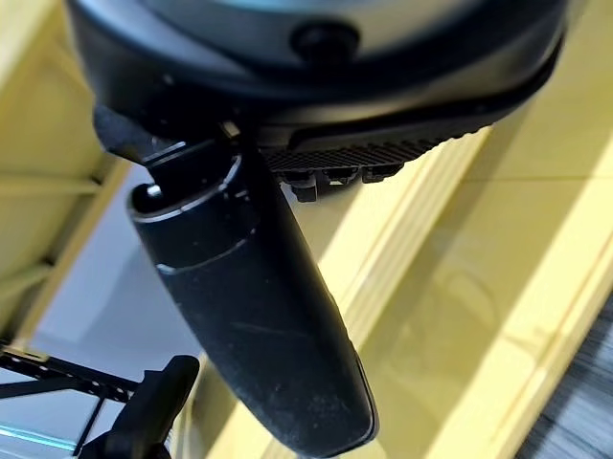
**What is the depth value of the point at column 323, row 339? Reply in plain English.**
Estimated at 3 inches.

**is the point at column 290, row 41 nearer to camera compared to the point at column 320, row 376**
yes

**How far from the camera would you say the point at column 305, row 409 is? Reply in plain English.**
Estimated at 3 inches.

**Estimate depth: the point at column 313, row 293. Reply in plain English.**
Approximately 3 inches.

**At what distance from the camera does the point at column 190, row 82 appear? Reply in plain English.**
The depth is 2 inches.

